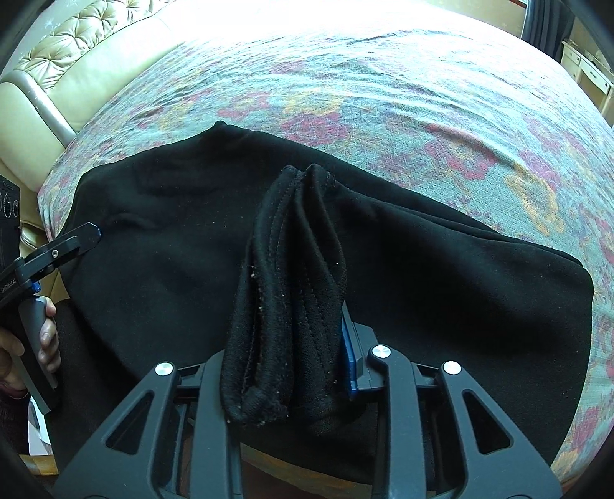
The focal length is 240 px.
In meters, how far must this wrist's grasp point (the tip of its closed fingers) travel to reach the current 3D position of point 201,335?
0.071

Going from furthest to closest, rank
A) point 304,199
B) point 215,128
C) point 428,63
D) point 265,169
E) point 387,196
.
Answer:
point 428,63 → point 215,128 → point 265,169 → point 387,196 → point 304,199

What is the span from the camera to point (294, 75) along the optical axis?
0.928ft

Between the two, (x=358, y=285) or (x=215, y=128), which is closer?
(x=358, y=285)

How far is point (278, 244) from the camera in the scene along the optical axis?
0.326 feet

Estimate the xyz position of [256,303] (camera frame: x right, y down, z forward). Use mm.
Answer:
(-19, 20, 86)

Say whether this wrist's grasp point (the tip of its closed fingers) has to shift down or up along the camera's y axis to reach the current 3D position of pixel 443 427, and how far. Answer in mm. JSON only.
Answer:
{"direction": "down", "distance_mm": 19}

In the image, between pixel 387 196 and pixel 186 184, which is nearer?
pixel 387 196

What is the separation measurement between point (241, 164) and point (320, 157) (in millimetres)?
69

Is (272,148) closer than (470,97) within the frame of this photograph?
Yes

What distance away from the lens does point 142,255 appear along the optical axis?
0.164 metres

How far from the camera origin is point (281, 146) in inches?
6.90

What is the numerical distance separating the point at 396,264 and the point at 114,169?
33.8cm

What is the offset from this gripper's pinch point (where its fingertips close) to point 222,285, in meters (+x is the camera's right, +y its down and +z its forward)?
(-0.057, -0.013, 0.018)

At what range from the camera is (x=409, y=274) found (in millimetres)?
118

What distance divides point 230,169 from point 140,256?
0.353 ft

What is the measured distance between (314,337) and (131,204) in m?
0.230

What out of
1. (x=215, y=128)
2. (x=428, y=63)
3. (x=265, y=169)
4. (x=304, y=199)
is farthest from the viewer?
(x=428, y=63)

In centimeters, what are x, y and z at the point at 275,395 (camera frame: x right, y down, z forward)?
(-1.0, 4.7, 6.6)

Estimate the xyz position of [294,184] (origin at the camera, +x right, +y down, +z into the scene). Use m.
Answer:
(-0.007, -0.033, 0.120)

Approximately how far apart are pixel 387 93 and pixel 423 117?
6.1 cm

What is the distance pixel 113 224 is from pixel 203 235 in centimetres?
12.6

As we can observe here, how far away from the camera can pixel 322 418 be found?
74mm

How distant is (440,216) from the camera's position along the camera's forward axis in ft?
0.424

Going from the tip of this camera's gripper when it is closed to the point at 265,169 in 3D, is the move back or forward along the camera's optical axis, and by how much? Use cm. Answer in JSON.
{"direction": "forward", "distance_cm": 4.7}

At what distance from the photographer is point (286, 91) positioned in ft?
0.846

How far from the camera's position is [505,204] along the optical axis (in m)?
0.149
